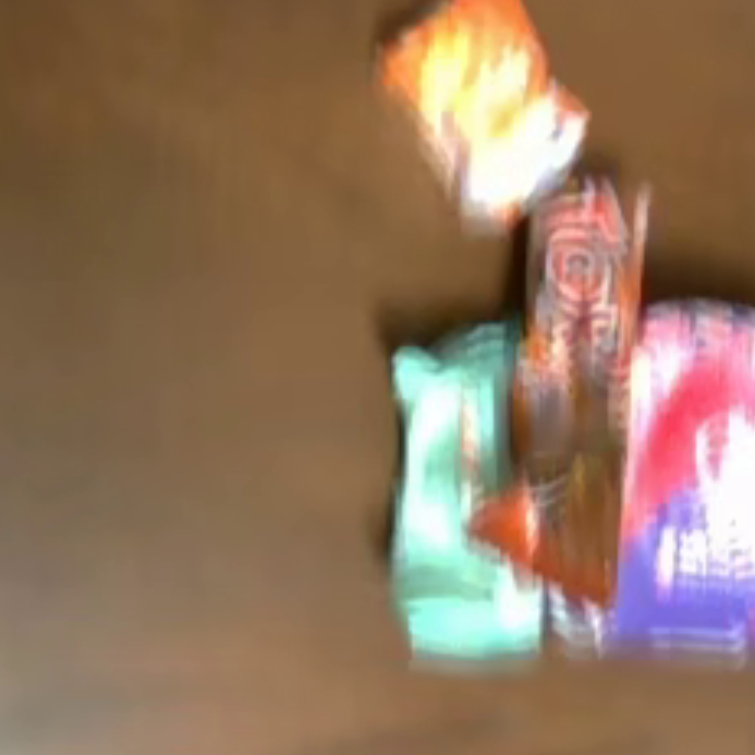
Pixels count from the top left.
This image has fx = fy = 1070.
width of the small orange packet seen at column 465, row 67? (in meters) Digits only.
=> 0.051
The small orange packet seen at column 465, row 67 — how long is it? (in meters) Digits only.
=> 0.079
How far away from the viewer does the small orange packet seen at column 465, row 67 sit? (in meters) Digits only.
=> 0.385
